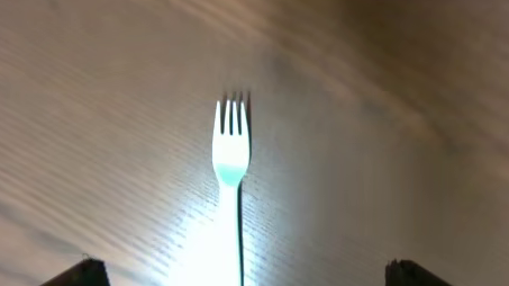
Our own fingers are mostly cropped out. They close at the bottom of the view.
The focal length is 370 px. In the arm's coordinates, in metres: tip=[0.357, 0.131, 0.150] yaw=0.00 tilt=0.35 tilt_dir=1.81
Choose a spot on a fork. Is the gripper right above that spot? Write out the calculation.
Fork: pixel (232, 134)
Spot straight below the gripper: (262, 171)
Gap right in the image ≈ -0.020 m
Gap up in the image ≈ 0.025 m
Image right, in the arm's axes = (cos(yaw), sin(yaw)) = (cos(0.00), sin(0.00)) = (1.000, 0.000)
Image up, in the arm's axes = (-sin(yaw), cos(yaw)) = (0.000, 1.000)
Move = gap right * image right + gap up * image up = -0.020 * (1.000, 0.000) + 0.025 * (0.000, 1.000) = (-0.020, 0.025) m
New position = tip + move = (0.357, 0.131) + (-0.020, 0.025) = (0.337, 0.156) m
Distance to move = sqrt((-0.020)^2 + 0.025^2) = 0.032 m
Lined up (within 0.02 m)? 0.032 >= 0.02, so no
